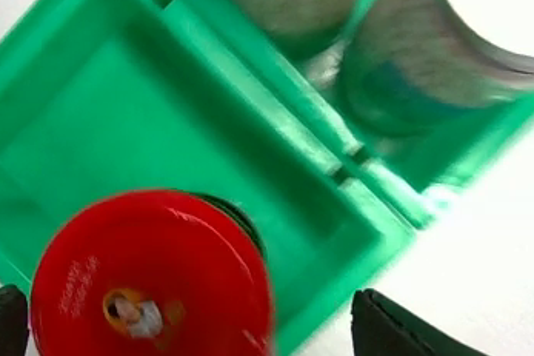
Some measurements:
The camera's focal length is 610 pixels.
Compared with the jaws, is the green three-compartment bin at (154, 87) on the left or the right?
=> Left.
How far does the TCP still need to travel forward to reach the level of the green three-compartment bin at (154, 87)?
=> 15.3 centimetres.
